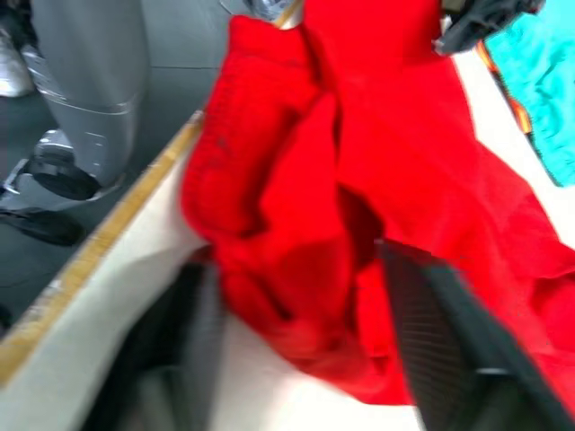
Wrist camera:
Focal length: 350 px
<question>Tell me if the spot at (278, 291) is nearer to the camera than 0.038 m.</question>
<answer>No.</answer>
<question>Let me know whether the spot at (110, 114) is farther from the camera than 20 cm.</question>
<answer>Yes.</answer>
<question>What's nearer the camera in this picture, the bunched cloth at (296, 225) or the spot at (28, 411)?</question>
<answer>spot at (28, 411)</answer>
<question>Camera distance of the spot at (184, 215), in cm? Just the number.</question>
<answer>9.6</answer>
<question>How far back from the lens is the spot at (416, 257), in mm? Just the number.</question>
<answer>81</answer>
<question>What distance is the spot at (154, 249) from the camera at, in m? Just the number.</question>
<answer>0.093</answer>
